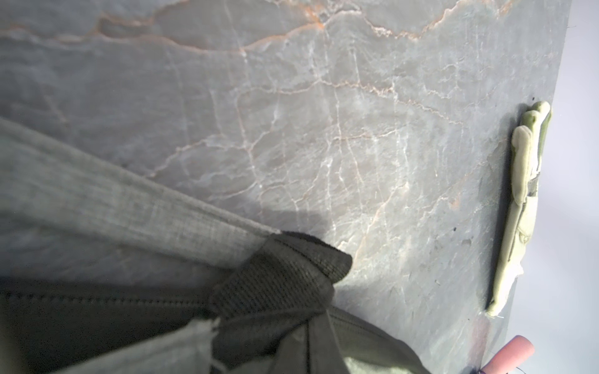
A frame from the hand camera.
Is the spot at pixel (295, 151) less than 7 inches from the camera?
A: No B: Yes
B: Yes
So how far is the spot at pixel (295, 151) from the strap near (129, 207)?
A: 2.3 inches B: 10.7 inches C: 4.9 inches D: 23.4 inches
A: 2.3 inches
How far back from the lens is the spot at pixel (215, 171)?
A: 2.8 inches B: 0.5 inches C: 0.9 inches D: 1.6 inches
A: 2.8 inches
